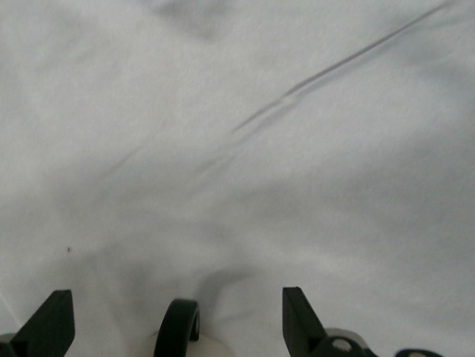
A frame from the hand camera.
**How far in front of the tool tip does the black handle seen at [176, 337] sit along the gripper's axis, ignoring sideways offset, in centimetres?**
0.7 cm

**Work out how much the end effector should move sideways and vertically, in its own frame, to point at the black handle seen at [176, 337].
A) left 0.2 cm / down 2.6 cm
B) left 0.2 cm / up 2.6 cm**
A

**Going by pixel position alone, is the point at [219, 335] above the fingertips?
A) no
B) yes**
A

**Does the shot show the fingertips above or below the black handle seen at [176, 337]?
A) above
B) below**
A

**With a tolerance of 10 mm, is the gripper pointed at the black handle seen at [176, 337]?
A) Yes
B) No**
B

